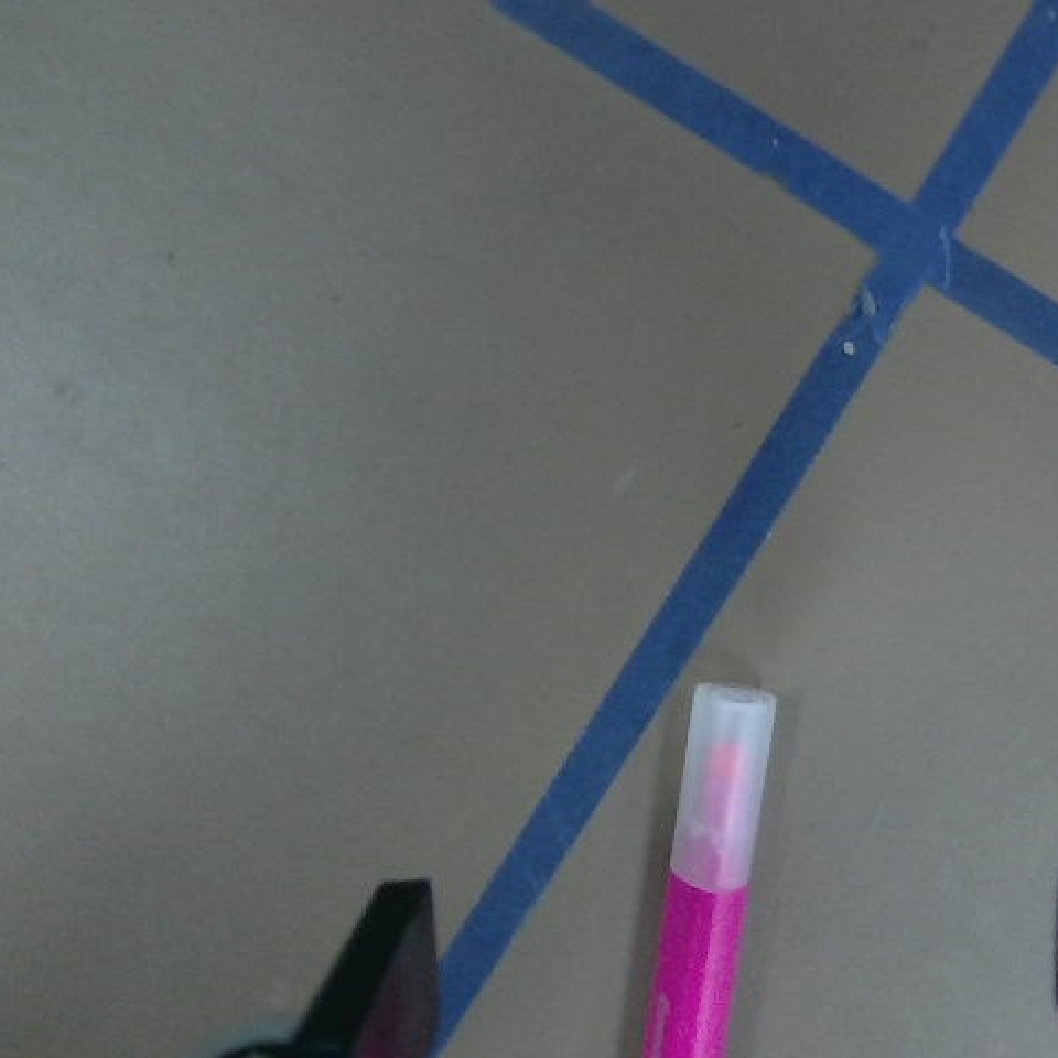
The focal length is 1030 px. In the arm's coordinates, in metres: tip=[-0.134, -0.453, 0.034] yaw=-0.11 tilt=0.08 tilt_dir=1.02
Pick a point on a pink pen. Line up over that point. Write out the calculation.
Pink pen: at (730, 721)
Going straight down, the gripper lands at: (723, 837)
Offset right in the image: about 0.002 m
Offset up in the image: about 0.021 m
Image right, in the arm's axes = (cos(yaw), sin(yaw)) = (cos(-0.11), sin(-0.11)) = (0.994, -0.110)
Image up, in the arm's axes = (-sin(yaw), cos(yaw)) = (0.110, 0.994)
Move = offset right * image right + offset up * image up = 0.002 * (0.994, -0.110) + 0.021 * (0.110, 0.994) = (0.004, 0.021) m
Target = tip + move = (-0.134, -0.453) + (0.004, 0.021) = (-0.130, -0.432) m
Length of the move = sqrt(0.004^2 + 0.021^2) = 0.021 m
Already lined up (within 0.02 m)? 0.021 >= 0.02, so no
